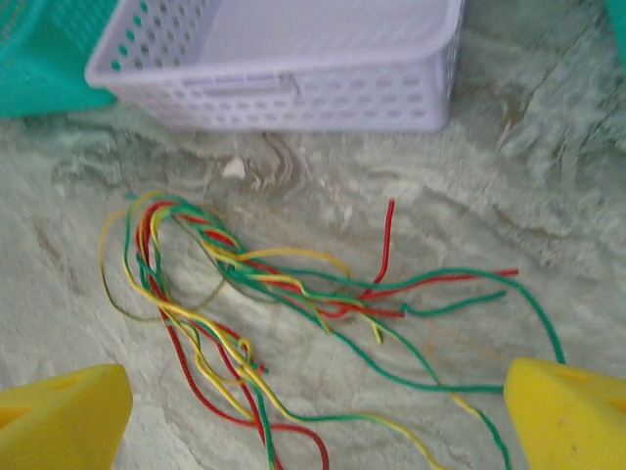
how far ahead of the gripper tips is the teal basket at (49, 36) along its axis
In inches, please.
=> about 10.7 inches
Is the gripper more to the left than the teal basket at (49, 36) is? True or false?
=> false
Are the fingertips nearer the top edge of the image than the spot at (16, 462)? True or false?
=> true
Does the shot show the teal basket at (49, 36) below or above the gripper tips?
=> above
